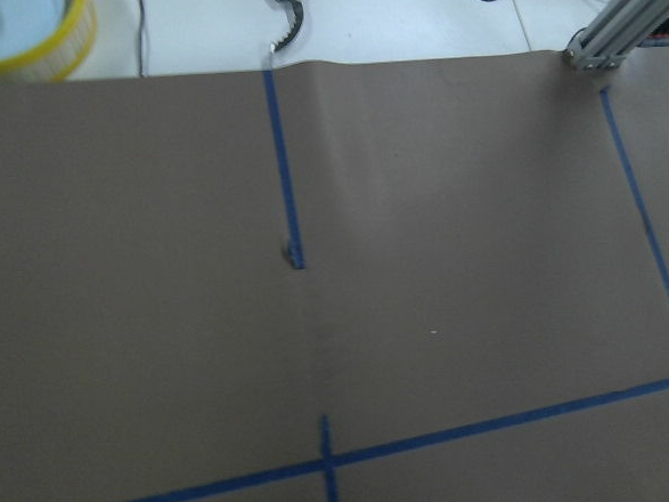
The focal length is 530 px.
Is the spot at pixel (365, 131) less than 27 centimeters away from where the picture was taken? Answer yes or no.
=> no
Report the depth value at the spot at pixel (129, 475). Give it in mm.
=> approx. 430 millimeters
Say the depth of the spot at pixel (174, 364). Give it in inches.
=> approx. 18.2 inches
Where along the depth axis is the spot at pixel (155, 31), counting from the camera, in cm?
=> approx. 67.5 centimeters
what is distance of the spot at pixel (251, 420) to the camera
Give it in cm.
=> approx. 45.8 centimeters
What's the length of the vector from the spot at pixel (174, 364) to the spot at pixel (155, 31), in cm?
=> approx. 44.1 centimeters
